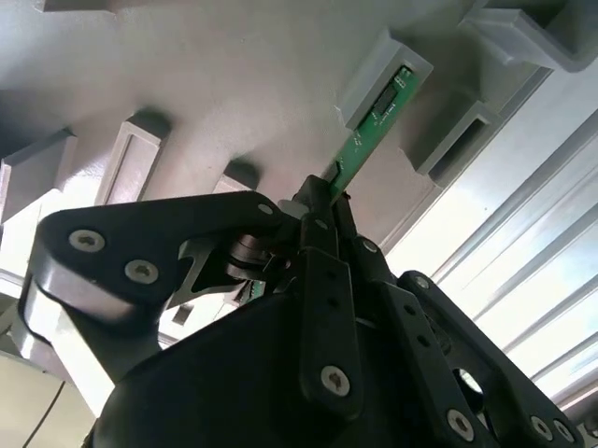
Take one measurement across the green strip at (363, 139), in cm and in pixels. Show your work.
True span ≈ 5.3 cm
Opposite edges: (330, 185), (413, 73)
Span in the image = √((413 - 330)² + (185 - 73)²) = 139 px
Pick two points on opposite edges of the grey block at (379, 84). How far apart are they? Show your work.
True span ≈ 3.6 cm
Opposite edges: (346, 126), (409, 48)
Span in the image = √((409 - 346)² + (126 - 48)²) = 100 px
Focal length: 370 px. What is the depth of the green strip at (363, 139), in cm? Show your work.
Depth = focal length · true span / span in the image = 370 · 5.3 / 139 = 14.1 cm
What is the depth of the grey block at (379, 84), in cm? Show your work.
Depth = focal length · true span / span in the image = 370 · 3.6 / 100 = 13.3 cm
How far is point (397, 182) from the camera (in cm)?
17.9
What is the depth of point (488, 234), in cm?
20.1
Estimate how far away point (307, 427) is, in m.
0.062
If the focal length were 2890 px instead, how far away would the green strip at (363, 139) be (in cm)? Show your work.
Depth = focal length · true span / span in the image = 2890 · 5.3 / 139 = 110.2 cm
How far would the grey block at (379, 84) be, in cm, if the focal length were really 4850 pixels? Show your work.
Depth = focal length · true span / span in the image = 4850 · 3.6 / 100 = 174.6 cm
